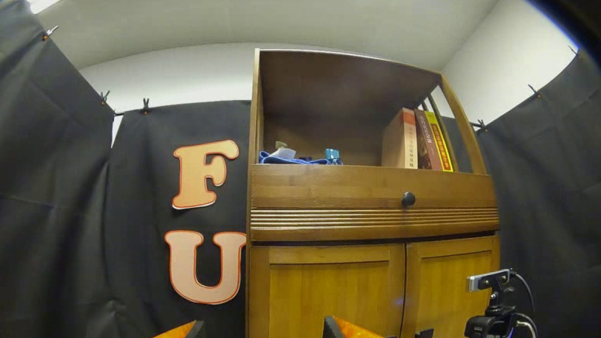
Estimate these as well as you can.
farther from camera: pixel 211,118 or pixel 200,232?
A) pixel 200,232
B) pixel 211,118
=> B
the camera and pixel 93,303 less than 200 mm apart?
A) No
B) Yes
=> A
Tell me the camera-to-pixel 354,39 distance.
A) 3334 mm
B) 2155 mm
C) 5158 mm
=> B
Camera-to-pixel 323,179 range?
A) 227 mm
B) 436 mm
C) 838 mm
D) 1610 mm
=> B
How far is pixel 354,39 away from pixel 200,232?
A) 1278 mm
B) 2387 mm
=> B
